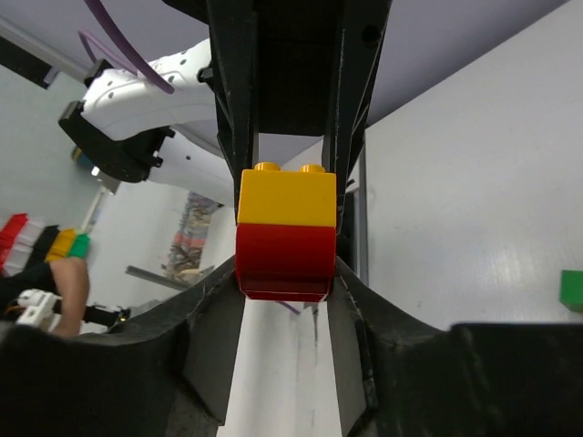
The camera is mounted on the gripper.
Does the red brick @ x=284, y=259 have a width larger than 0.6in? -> Yes
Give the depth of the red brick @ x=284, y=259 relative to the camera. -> Roughly 4.5in.
